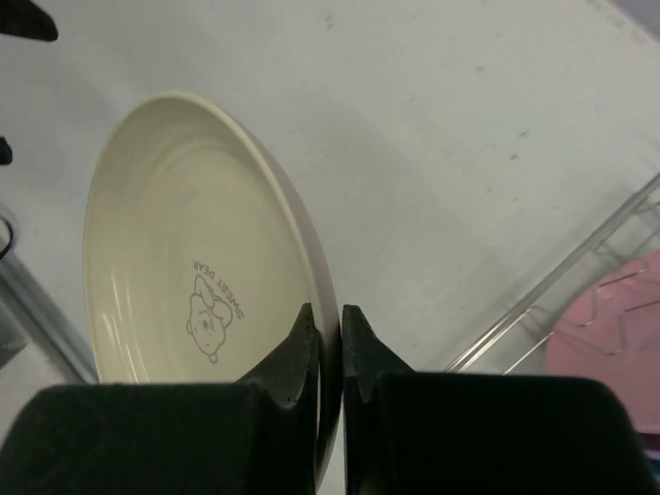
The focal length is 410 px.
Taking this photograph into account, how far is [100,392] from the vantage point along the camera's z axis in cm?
3.5

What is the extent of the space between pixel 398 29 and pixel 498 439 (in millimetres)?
510

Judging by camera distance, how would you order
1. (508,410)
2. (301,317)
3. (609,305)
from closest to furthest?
1. (508,410)
2. (301,317)
3. (609,305)

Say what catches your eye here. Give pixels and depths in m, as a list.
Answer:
- cream plate [187,259]: 0.198 m

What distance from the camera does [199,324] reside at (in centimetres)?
19.9

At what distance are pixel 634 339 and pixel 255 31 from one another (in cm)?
50.0

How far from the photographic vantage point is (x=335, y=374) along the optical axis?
121 millimetres

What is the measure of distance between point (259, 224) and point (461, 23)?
42.1 cm

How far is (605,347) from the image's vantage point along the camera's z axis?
35.2 centimetres

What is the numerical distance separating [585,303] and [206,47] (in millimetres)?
502

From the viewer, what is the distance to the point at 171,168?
191 millimetres

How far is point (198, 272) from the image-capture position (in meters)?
0.194

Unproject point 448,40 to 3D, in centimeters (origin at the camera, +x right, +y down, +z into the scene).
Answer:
(12.8, -23.7, 45.6)

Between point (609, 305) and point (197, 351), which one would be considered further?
point (609, 305)

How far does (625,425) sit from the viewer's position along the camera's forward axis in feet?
0.107

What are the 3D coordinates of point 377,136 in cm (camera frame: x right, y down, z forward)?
(4.8, -12.6, 45.0)

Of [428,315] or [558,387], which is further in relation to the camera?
[428,315]

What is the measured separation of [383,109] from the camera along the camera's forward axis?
0.453 metres
